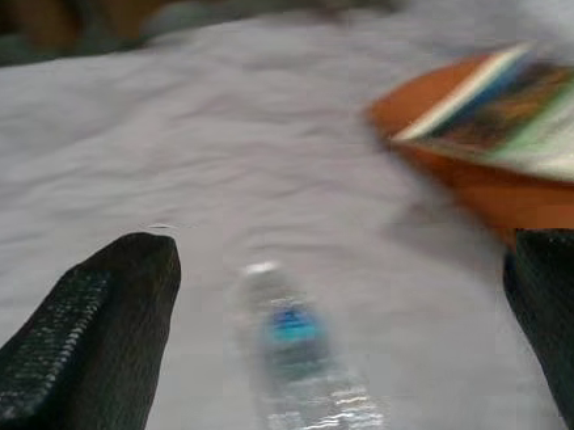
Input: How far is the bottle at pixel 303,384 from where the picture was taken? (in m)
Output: 0.415 m
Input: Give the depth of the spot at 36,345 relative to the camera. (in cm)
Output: 6.5 cm
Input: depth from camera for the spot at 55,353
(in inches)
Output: 2.5 in
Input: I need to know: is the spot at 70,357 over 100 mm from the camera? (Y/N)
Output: N
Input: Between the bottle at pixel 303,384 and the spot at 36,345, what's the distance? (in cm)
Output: 37.2 cm
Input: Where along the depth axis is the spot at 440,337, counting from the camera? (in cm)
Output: 45.4 cm
